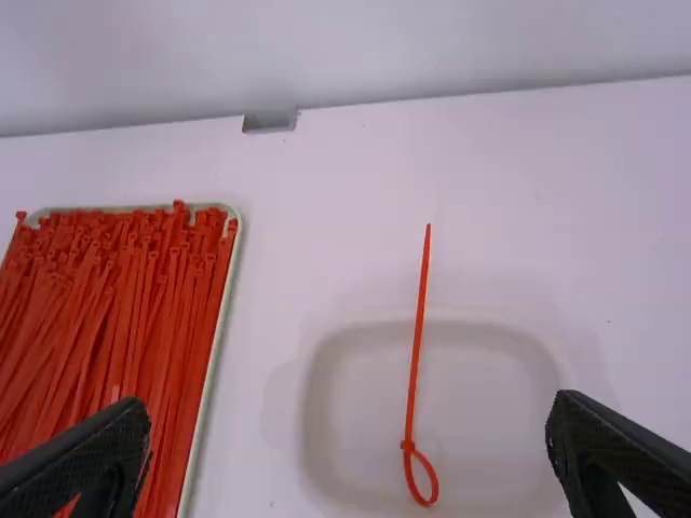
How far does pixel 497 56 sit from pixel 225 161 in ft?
1.027

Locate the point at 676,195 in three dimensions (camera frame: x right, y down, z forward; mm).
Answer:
(291, -60, 370)

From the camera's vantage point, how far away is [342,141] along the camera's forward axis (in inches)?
18.13

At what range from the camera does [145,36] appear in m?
0.437

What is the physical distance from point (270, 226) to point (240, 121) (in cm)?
16.0

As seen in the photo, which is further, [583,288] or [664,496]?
[583,288]

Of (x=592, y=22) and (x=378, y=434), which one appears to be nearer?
(x=378, y=434)

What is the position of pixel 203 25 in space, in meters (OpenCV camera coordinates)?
(-0.145, -0.242, 0.425)

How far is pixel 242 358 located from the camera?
36.7 cm

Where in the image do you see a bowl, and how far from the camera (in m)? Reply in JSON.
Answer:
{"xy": [311, 401], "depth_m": 0.313}

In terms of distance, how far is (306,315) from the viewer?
0.375 metres

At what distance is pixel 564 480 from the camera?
0.089 m

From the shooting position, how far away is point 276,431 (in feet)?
1.099

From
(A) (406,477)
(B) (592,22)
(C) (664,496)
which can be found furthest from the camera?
(B) (592,22)

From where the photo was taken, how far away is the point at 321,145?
0.464 meters

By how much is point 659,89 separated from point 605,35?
0.079 m

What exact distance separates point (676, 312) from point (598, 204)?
0.109 metres

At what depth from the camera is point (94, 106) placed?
0.525 meters
